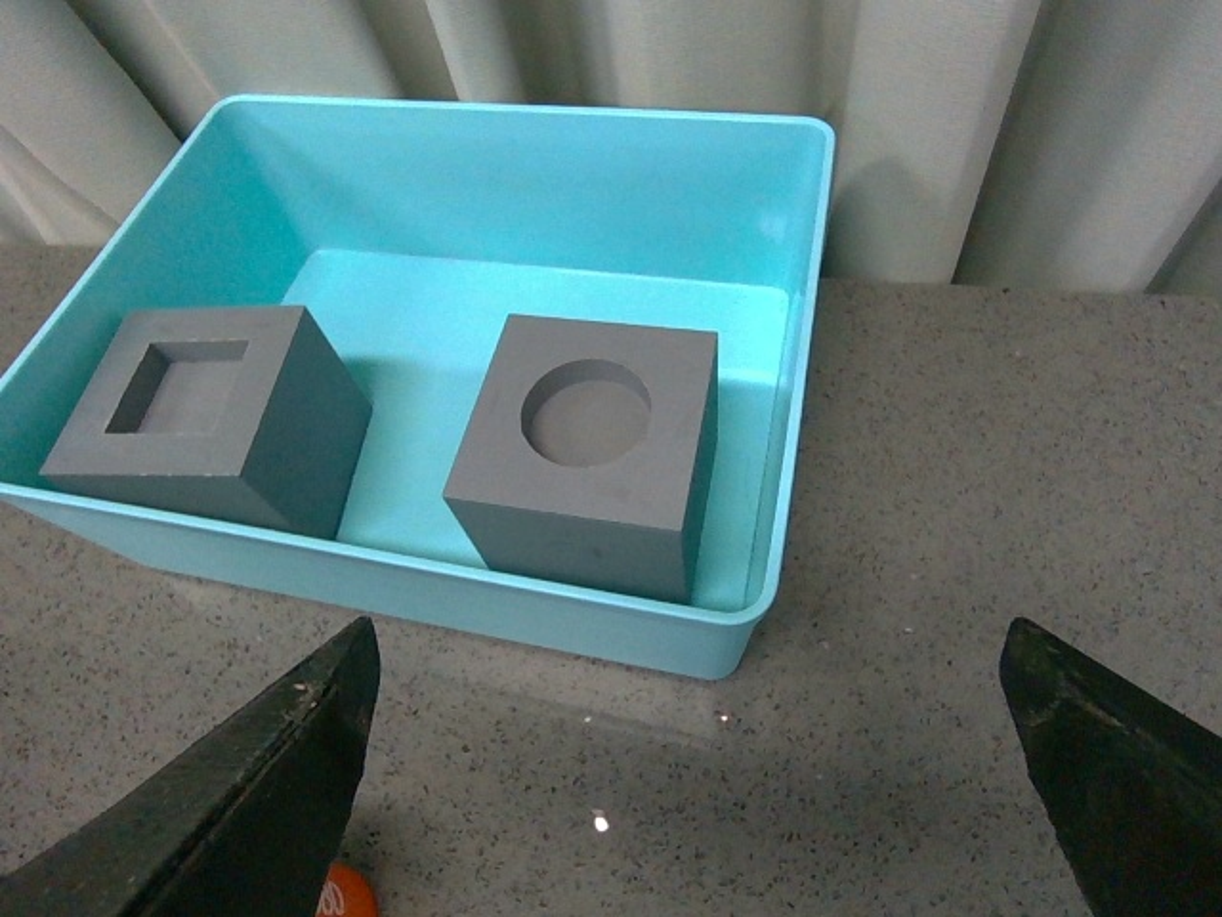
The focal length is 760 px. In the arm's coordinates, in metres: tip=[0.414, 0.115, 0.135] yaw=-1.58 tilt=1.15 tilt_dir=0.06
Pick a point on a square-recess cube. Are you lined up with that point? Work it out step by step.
Square-recess cube: pixel (214, 411)
Spot straight below the gripper: (715, 875)
Gap right in the picture ≈ -0.205 m
Gap up in the picture ≈ 0.172 m
Picture right, in the arm's axes = (cos(yaw), sin(yaw)) = (cos(-1.58), sin(-1.58)) = (-0.009, -1.000)
Picture up, in the arm's axes = (-sin(yaw), cos(yaw)) = (1.000, -0.009)
Move = gap right × picture right + gap up × picture up = -0.205 × (-0.009, -1.000) + 0.172 × (1.000, -0.009) = (0.174, 0.203) m
Target = tip + move = (0.414, 0.115) + (0.174, 0.203) = (0.588, 0.318) m
Length of the move = √(0.174² + 0.203²) = 0.267 m
Lined up (within 0.02 m)? 0.267 ≥ 0.02, so no
